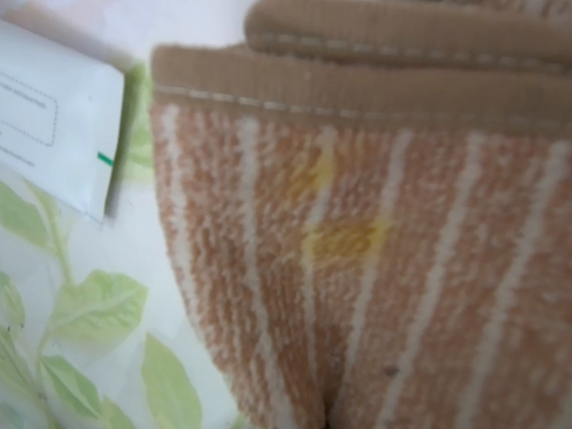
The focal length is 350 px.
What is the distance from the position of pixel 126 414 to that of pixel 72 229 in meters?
0.075

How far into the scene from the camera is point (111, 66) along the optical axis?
109mm

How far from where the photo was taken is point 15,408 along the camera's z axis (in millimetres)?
180

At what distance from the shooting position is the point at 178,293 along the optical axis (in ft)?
0.402

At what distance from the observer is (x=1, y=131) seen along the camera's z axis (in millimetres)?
123

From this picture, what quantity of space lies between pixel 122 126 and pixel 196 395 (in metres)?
0.091

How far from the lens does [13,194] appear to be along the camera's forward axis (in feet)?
0.474

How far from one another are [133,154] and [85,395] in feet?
0.347

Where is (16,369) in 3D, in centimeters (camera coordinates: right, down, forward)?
(-12.9, 6.9, 17.2)

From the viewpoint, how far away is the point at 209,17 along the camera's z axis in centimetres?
9.8

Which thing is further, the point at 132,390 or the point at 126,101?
the point at 132,390

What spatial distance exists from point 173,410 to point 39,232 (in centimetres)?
8.4

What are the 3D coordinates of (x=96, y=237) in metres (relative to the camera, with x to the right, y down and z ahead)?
(-0.069, 0.008, 0.132)

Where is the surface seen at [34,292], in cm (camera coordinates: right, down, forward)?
(-10.7, 3.1, 15.3)

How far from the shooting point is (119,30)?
0.110 metres

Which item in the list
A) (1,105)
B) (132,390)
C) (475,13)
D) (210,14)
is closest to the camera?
(475,13)

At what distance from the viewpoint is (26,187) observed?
14.1 cm

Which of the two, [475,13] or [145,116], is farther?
[145,116]

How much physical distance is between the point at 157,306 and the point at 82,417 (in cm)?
7.8

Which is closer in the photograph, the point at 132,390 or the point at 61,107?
the point at 61,107

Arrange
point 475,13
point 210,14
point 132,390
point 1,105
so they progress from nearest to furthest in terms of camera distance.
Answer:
point 475,13 → point 210,14 → point 1,105 → point 132,390

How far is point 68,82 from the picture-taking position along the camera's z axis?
0.113 meters
